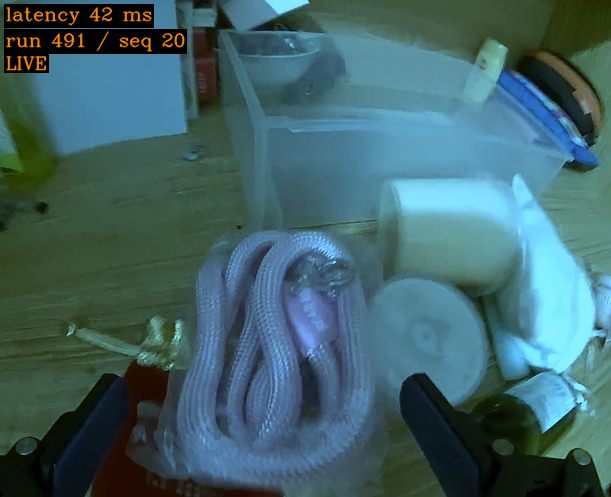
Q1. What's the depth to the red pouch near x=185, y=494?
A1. ~9.2 centimeters.

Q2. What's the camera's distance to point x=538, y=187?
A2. ~22.3 centimeters.

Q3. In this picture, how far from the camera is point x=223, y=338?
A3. ~11.5 centimeters.

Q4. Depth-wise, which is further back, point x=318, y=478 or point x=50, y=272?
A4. Point x=50, y=272.

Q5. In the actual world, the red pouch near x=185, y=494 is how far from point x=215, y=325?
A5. ~6.9 centimeters.

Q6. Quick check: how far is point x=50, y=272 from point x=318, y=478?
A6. ~17.9 centimeters.

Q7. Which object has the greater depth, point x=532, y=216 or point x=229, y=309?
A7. Point x=532, y=216.

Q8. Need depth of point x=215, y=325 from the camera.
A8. ~11.7 centimeters.

